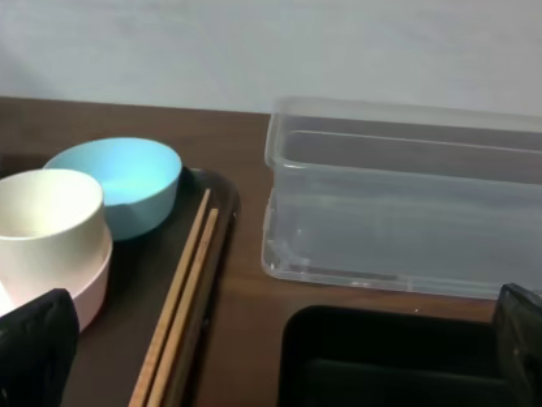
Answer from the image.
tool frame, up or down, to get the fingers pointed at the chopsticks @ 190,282 down
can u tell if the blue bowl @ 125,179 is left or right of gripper left
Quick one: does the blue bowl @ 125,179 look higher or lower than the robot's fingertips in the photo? higher
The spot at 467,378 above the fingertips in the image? no
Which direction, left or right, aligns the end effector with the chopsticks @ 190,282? left
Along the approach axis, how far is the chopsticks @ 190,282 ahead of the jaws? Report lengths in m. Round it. 0.18
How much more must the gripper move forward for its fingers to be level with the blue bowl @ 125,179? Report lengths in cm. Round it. 31
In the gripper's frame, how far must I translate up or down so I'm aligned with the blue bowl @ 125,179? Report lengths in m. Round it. down by 0.11
